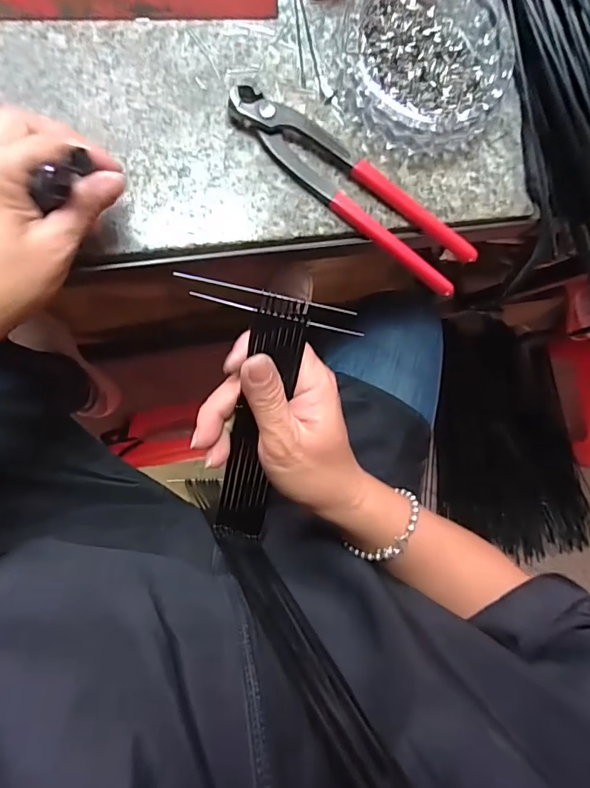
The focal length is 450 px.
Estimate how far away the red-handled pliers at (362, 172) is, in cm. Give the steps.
Edges: (237, 84), (464, 261)
Real size parallel to the image plane ≈ 19.9 cm
Apparent size = sqrt((464 - 237)^2 + (261 - 84)^2) = 288 px
Distance from the camera = focal length * real size / apparent size = 450 * 19.9 / 288 = 31.1 cm
